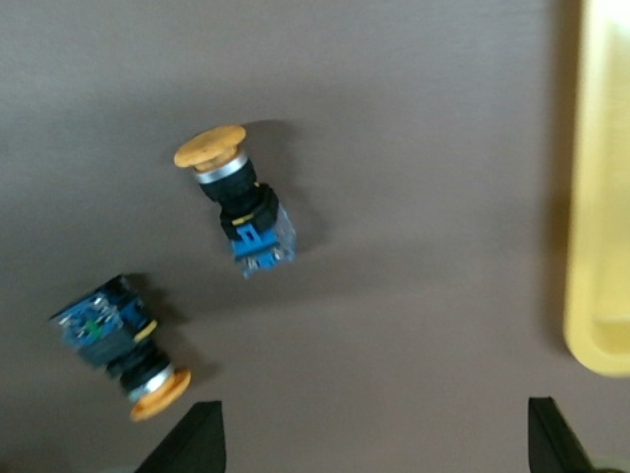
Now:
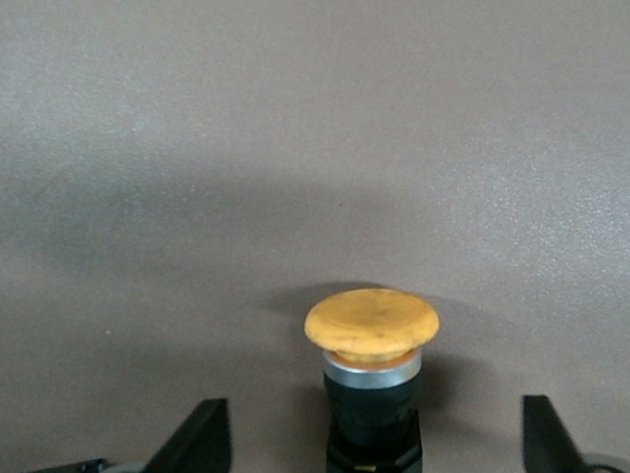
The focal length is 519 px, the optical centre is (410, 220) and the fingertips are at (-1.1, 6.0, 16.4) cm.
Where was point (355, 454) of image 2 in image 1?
[231, 216]
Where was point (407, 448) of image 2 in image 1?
[257, 204]
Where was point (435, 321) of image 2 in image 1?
[239, 133]
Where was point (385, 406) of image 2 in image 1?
[234, 185]
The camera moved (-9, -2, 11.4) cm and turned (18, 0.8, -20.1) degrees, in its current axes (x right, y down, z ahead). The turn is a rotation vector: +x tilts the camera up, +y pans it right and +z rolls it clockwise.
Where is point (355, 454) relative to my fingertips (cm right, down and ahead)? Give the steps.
Match in image 1: (231, 216)
Lens distortion: small
Without the rotation = (231, 216) rotated by (-18, -0.8, 20.1) degrees = (201, 314)
Shift in x = 201 - 355 = -154 px
Pixels from centre = 201 - 410 = -209 px
Depth = (focal length · move right - pixels from centre · move ahead) / shift = (519 · (-9) - (-209) · 11.4) / (-154) = (-4671 - (-2382.6)) / (-154) = -2288.4 / (-154) = 14.9 cm
Right of the camera = (x - centre x) · depth / focal length = (355 - 410) · 14.9 / 519 = -1.6 cm
Down from the camera = (y - centre y) · depth / focal length = (454 - 220) · 14.9 / 519 = 6.7 cm
From the fingertips = (right, down, depth) - fingertips = (-1.6, 6.7, 14.9) - (-1.1, 6.0, 16.4) = (-0.5, 0.7, -1.5) cm
Between the fingers? yes
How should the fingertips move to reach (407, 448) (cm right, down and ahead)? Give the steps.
Match in image 1: (257, 204)
Lens distortion: small
Without the rotation = (257, 204) rotated by (-18, -0.8, 20.1) degrees = (232, 312)
Shift in x = 232 - 407 = -175 px
Pixels from centre = 232 - 410 = -178 px
Depth = (focal length · move right - pixels from centre · move ahead) / shift = (519 · (-9) - (-178) · 11.4) / (-175) = (-4671 - (-2029.2)) / (-175) = -2641.8 / (-175) = 15.1 cm
Right of the camera = (x - centre x) · depth / focal length = (407 - 410) · 15.1 / 519 = -0.1 cm
Down from the camera = (y - centre y) · depth / focal length = (448 - 220) · 15.1 / 519 = 6.6 cm
From the fingertips = (right, down, depth) - fingertips = (-0.1, 6.6, 15.1) - (-1.1, 6.0, 16.4) = (1.0, 0.6, -1.3) cm
Between the fingers? yes
